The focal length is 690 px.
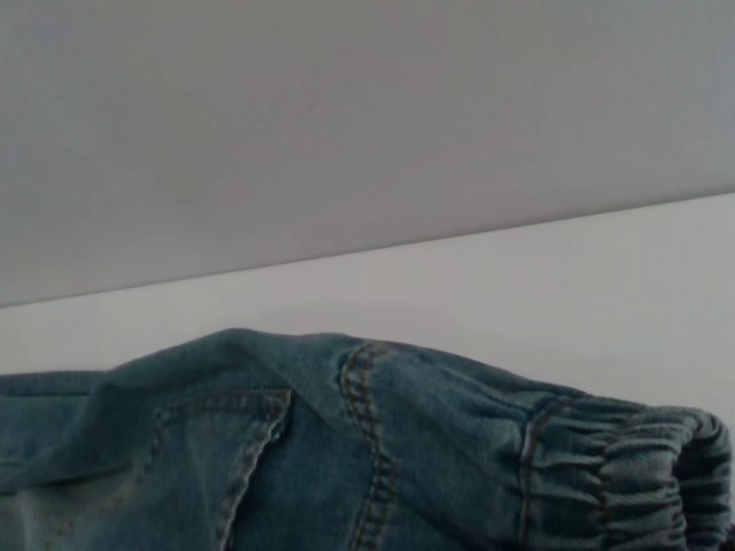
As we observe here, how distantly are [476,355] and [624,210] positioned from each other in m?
0.101

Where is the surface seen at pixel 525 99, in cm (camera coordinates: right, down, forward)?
(6.3, -7.5, 29.3)

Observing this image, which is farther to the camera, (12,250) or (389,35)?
(12,250)

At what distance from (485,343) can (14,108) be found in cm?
25.9

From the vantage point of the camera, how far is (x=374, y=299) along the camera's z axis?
0.347 m

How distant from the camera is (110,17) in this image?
30.0 cm

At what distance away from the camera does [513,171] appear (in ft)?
1.058

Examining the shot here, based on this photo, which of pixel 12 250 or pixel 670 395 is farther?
pixel 12 250

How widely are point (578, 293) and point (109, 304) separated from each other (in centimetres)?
29.8

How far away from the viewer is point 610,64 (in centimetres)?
27.4

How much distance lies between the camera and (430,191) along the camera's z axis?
1.118 feet

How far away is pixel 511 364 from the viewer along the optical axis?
0.940 ft

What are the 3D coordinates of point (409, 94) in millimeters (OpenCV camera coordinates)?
(15, -79, 302)

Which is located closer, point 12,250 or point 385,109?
point 385,109

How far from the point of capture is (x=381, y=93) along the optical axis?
30.4 centimetres

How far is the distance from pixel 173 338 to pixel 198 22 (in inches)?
7.04

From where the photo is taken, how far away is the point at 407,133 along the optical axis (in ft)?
1.041

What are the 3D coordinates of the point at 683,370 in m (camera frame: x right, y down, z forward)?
(0.111, 0.034, 0.253)

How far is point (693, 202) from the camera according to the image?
0.989 feet

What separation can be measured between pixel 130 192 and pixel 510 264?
0.210m

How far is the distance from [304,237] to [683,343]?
7.97 inches
